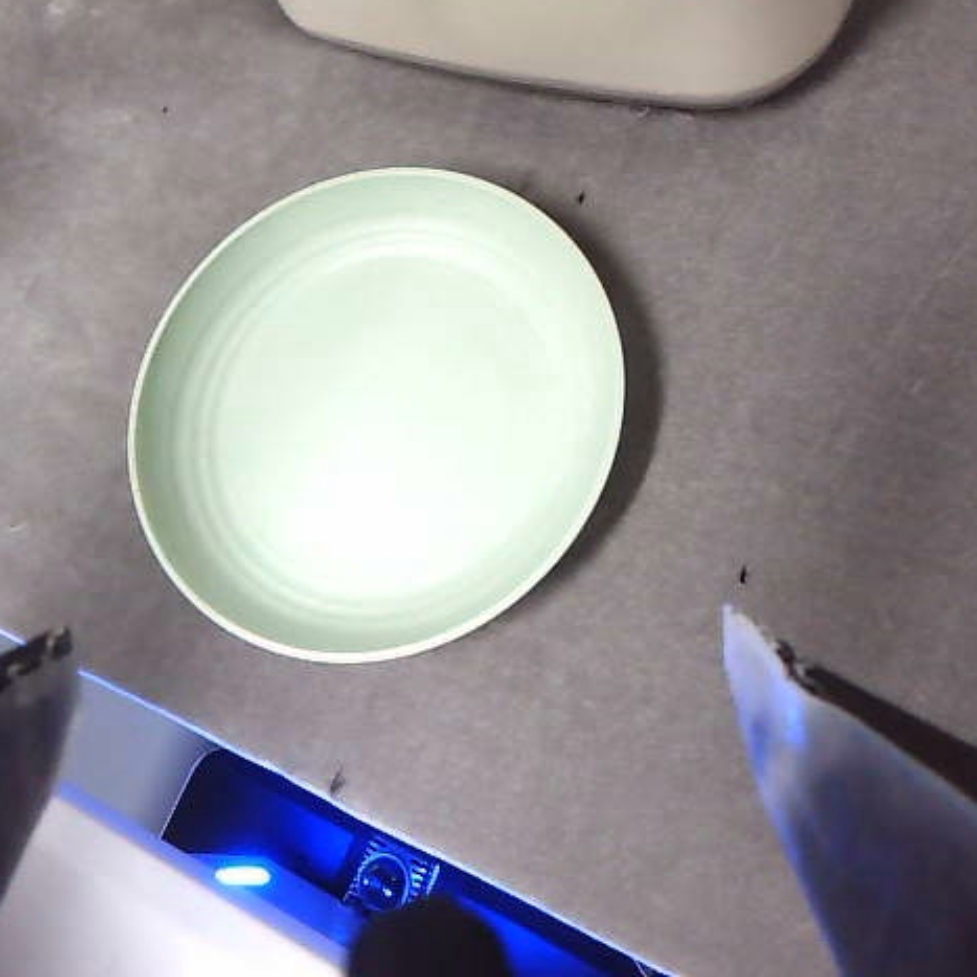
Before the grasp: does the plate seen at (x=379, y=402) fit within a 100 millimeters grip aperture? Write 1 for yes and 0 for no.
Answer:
0
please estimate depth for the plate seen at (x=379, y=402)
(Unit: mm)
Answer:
about 379 millimeters
